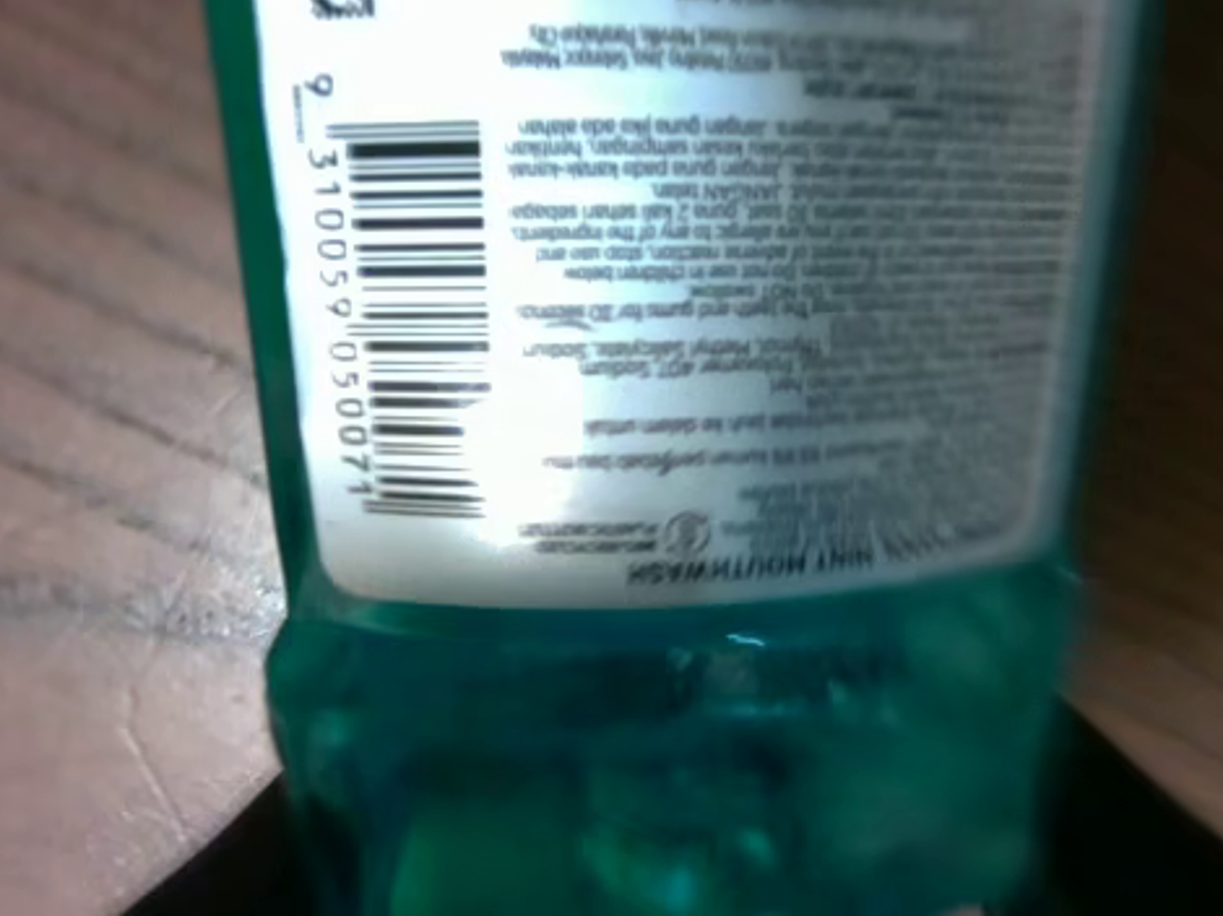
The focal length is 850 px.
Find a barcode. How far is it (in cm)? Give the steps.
Pixel: (415, 160)
Opposite edges: (405, 122), (424, 517)
Span in pixels = √((424 − 405)² + (517 − 122)²) = 395 px
True span ≈ 2.7 cm
Depth = focal length × true span / span in pixels = 850 × 2.7 / 395 = 5.8 cm
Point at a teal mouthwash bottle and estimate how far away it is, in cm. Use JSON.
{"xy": [675, 227], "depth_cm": 5.5}
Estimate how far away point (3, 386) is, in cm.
9.1
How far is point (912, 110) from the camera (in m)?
0.057
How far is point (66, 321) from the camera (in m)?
0.089
